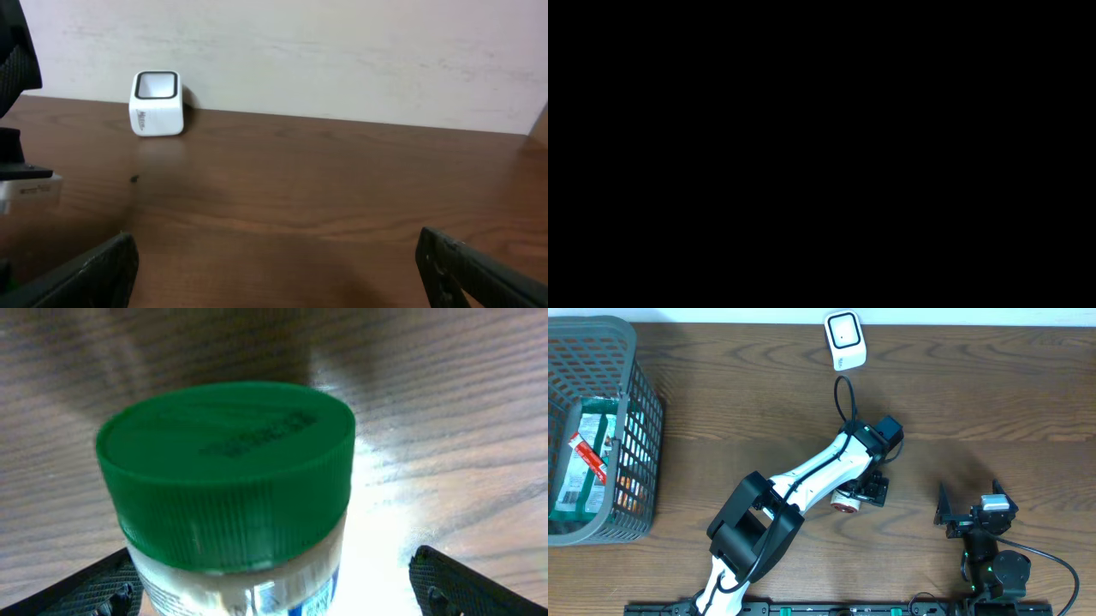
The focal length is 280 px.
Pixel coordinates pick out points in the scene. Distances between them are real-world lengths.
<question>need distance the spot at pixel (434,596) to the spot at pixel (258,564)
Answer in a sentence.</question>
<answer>Going straight from the spot at pixel (434,596) to the spot at pixel (258,564) covers 2.2 inches.</answer>
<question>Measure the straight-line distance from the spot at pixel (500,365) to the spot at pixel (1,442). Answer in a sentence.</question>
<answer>Between the spot at pixel (500,365) and the spot at pixel (1,442), the distance is 7.8 inches.</answer>
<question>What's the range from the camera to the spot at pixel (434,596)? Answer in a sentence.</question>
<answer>Looking through the camera, the spot at pixel (434,596) is about 3.3 inches away.</answer>
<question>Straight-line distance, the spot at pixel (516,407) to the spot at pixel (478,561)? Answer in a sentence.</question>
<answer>Between the spot at pixel (516,407) and the spot at pixel (478,561), the distance is 3.8 inches.</answer>
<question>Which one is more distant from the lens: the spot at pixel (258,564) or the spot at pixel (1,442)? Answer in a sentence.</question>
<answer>Checking the spot at pixel (258,564) against the spot at pixel (1,442), the farther from the camera turns out to be the spot at pixel (1,442).</answer>
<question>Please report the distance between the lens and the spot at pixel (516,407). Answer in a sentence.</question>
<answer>The range from the camera to the spot at pixel (516,407) is 4.4 inches.</answer>
